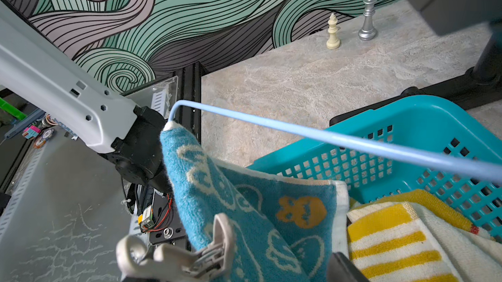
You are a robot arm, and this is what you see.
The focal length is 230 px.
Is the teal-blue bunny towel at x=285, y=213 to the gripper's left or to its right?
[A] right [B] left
[A]
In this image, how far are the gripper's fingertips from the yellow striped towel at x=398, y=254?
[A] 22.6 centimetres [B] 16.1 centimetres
[B]
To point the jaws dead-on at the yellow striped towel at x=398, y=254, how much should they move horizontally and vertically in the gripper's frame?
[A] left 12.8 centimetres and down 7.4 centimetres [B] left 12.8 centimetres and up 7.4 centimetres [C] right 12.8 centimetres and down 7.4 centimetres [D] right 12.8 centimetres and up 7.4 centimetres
[C]
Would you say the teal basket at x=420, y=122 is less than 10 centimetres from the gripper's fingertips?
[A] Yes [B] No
[B]
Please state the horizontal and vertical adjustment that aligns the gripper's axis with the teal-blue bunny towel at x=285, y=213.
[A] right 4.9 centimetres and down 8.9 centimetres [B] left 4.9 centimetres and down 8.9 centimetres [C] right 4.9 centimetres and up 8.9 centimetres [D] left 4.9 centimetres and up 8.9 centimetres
[A]
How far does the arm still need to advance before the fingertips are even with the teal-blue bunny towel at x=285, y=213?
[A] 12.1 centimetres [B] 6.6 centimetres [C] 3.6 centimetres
[A]
